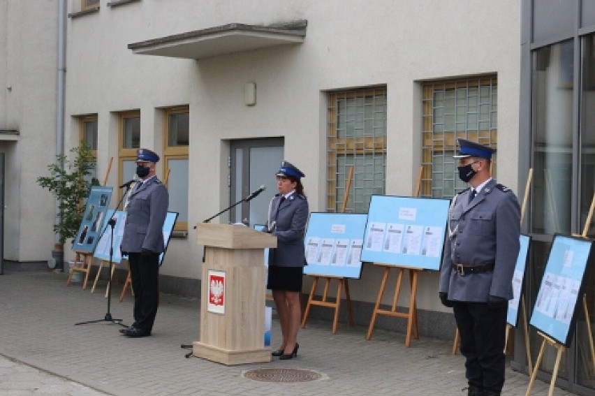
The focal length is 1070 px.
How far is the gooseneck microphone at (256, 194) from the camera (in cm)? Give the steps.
Edge pixels: (245, 201), (265, 186)
Real size across the line of sight ≈ 22.7 cm
Apparent size = √((265 − 245)² + (201 − 186)²) = 25 px
Distance from the camera = focal length × real size / apparent size = 1070 × 22.7 / 25 = 971.6 cm
